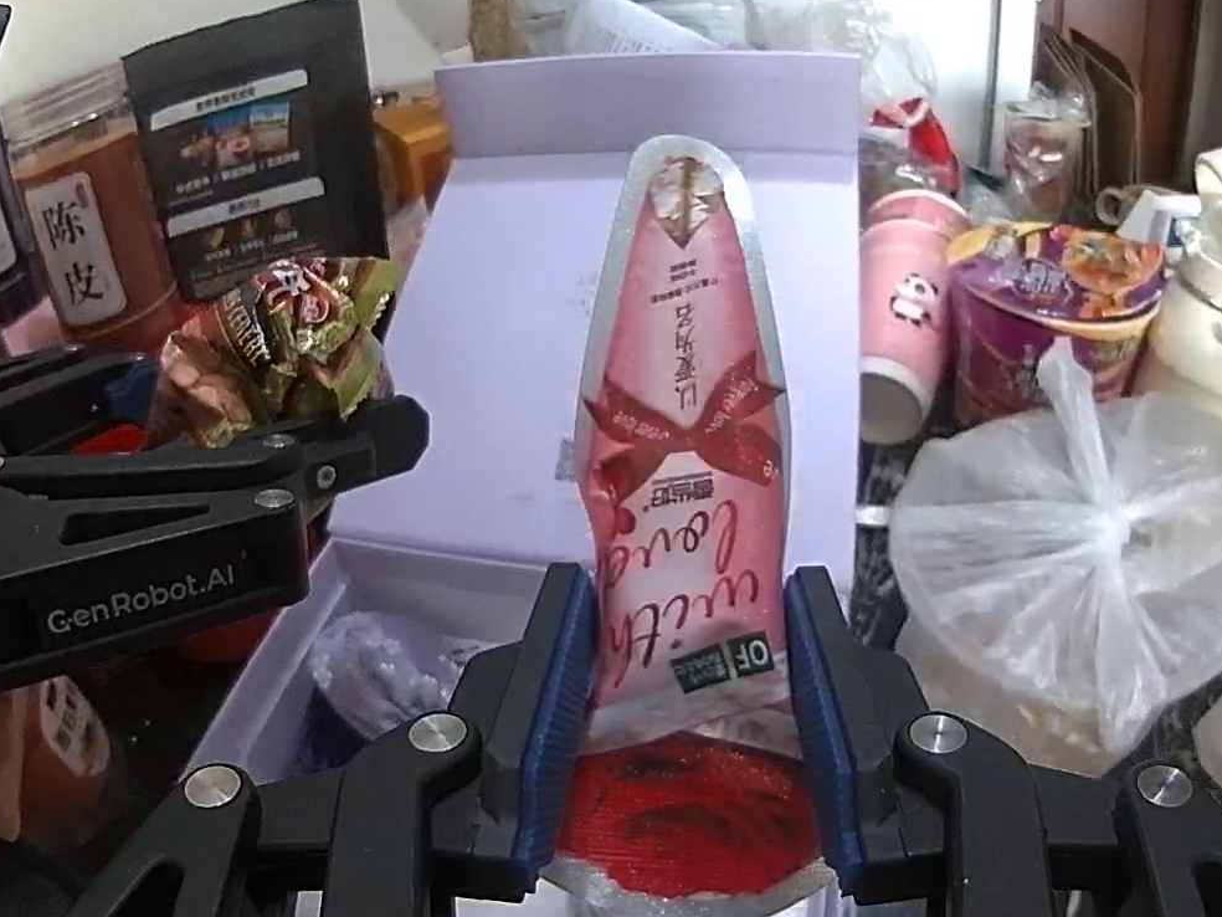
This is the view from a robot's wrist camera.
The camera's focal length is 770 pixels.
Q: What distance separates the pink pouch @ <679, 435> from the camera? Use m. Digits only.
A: 0.135
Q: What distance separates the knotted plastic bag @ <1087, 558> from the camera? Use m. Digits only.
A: 0.225
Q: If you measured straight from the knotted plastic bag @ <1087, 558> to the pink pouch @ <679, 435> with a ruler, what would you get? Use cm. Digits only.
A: 16.9
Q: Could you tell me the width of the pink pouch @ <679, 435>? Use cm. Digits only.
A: 3.9
